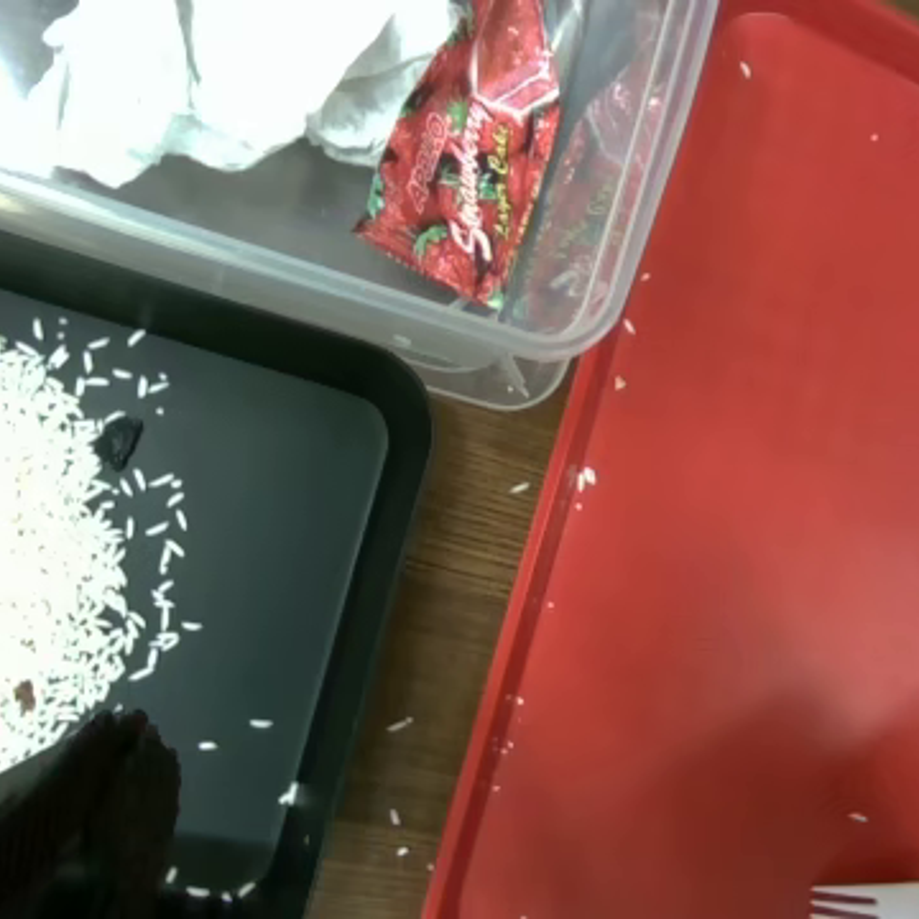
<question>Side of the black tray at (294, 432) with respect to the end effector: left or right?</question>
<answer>left</answer>
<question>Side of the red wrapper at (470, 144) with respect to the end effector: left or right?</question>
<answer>left</answer>
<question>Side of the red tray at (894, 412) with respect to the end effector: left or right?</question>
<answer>right</answer>
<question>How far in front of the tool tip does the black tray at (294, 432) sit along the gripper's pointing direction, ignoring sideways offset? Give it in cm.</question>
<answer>17.4</answer>
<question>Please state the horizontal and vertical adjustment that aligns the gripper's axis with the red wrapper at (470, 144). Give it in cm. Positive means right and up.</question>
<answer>[-3.3, 4.7]</answer>
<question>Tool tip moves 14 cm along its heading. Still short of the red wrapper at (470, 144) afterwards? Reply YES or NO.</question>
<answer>YES.</answer>
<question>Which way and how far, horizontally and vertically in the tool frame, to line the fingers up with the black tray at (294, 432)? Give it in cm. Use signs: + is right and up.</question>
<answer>[-9.0, -3.7]</answer>
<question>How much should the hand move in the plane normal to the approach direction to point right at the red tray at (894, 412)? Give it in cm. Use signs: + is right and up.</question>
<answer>[13.1, -5.8]</answer>
